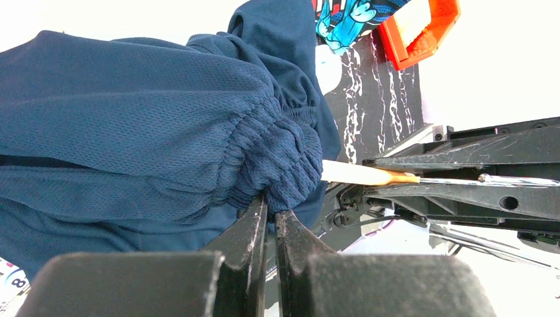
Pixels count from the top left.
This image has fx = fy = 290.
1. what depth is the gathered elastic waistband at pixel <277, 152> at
12.5 cm
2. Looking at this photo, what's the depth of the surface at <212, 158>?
13.0 cm
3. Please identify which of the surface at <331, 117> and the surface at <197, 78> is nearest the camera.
the surface at <197, 78>
